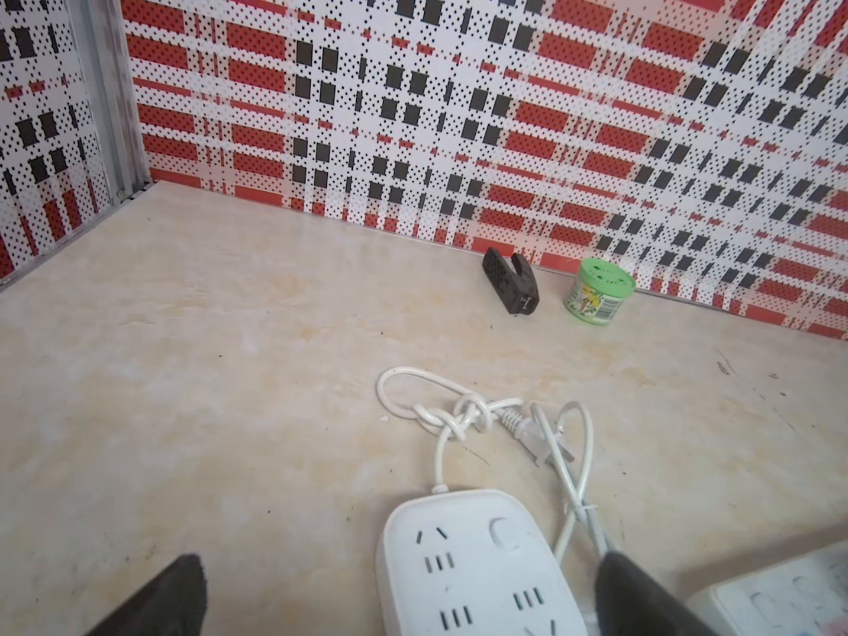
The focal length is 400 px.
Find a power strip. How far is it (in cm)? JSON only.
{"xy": [487, 635], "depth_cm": 19.2}
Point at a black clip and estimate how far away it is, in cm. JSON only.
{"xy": [515, 285], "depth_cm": 47.0}
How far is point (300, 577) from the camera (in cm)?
22.1
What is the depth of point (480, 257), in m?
0.570
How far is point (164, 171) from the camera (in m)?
0.564
